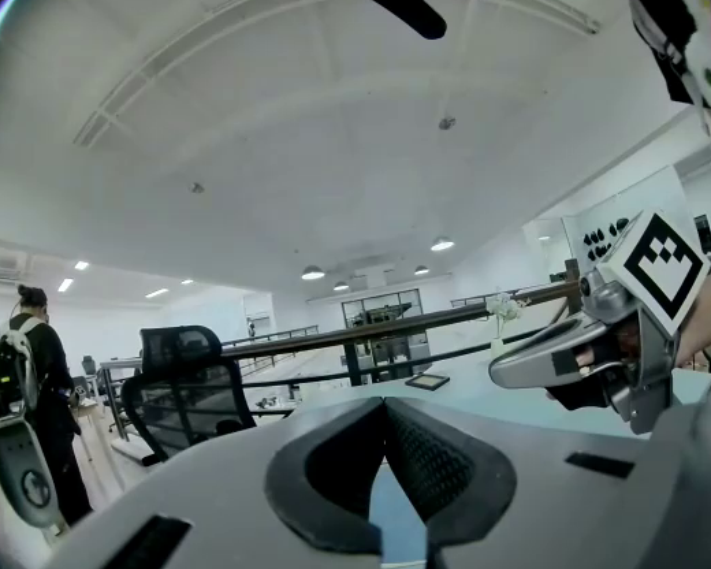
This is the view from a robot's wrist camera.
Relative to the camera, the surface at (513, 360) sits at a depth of 132 millimetres.
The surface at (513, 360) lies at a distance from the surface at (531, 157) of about 3600 millimetres.
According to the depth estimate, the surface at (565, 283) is 840 millimetres from the camera.
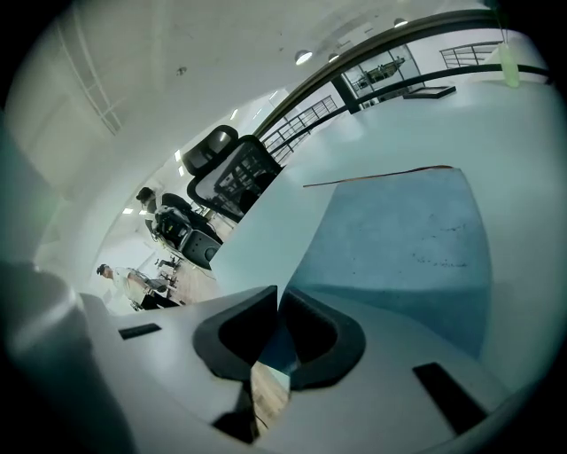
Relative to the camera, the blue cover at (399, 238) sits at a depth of 89 millimetres.
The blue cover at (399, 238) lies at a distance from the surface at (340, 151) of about 267 millimetres.
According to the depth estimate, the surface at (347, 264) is 108 millimetres from the camera.
